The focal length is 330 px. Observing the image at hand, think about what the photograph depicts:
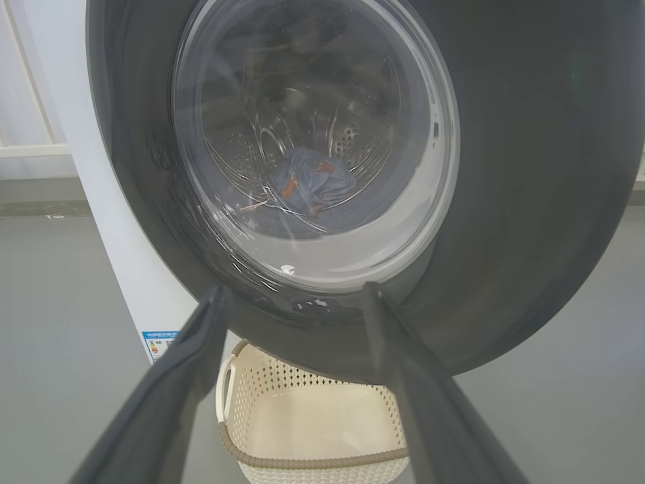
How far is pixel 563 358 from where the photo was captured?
66.9 cm

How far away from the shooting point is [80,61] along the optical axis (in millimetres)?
324

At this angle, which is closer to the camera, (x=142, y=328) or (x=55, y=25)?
(x=55, y=25)

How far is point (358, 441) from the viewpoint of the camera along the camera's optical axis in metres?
0.524

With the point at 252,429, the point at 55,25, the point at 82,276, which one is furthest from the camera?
the point at 82,276

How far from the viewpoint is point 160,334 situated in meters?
0.548

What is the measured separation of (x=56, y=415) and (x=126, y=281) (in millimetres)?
293

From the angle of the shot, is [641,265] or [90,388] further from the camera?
[641,265]

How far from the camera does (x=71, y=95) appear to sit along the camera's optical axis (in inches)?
13.48

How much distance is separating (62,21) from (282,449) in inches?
24.55

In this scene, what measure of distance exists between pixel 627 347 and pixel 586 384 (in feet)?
0.571

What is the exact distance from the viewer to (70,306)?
2.514ft

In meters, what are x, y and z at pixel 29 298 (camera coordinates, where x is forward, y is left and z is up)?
(0.775, 0.741, -0.145)

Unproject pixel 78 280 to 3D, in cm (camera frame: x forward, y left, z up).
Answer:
(84.7, 66.3, -10.6)

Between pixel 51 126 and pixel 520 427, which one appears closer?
pixel 520 427

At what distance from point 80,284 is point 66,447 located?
47.6 cm

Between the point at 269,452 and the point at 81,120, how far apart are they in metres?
0.529

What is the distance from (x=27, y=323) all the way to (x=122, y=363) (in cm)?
30.4

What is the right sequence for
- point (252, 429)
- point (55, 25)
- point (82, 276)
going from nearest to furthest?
point (55, 25) < point (252, 429) < point (82, 276)

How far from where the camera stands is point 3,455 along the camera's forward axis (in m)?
0.468

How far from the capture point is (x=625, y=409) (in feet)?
1.863

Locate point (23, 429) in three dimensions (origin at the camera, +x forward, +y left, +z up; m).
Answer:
(0.507, 0.502, -0.317)

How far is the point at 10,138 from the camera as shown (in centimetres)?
96.6
